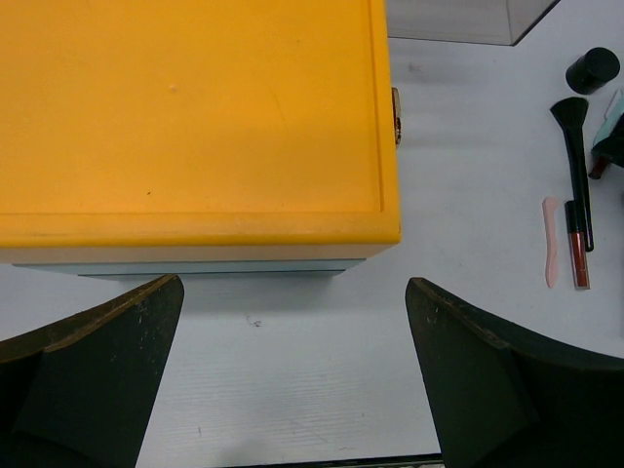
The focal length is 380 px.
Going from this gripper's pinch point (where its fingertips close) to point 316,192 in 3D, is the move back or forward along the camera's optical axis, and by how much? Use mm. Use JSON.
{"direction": "forward", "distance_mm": 36}

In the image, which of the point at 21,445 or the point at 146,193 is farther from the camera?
the point at 146,193

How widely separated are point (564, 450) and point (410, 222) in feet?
1.235

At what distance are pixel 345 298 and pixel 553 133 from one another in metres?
0.329

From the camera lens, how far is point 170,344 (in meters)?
0.139

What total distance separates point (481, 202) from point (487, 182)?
1.01 inches

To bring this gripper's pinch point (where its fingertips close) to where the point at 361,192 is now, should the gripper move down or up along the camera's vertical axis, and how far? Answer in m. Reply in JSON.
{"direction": "up", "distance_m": 0.040}

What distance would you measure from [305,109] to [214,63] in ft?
0.172

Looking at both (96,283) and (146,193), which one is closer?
(146,193)

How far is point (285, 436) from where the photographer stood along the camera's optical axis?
1.245 ft

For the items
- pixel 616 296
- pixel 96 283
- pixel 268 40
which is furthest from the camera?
pixel 616 296

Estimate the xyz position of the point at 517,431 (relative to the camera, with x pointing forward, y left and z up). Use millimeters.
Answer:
(73, -40, -37)

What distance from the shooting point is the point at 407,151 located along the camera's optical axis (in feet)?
1.456

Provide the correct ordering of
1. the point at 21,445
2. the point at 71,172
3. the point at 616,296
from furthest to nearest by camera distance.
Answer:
the point at 616,296
the point at 71,172
the point at 21,445

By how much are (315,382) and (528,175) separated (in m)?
0.344

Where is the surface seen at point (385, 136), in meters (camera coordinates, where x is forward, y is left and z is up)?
(0.192, -0.039, 0.052)

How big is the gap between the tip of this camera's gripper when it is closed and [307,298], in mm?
260

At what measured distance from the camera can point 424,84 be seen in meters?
0.461

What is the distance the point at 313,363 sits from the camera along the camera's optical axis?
394 millimetres

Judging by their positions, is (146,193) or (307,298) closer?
(146,193)

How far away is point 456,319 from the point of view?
0.102 meters

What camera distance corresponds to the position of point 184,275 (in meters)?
0.401

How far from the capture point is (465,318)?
0.099m

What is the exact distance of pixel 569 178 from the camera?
1.486 ft

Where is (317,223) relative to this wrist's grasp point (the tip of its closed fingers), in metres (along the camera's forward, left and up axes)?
(0.031, -0.010, 0.025)

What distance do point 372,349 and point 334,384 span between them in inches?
2.11

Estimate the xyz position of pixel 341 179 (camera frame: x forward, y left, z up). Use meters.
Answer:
(0.187, -0.016, 0.030)
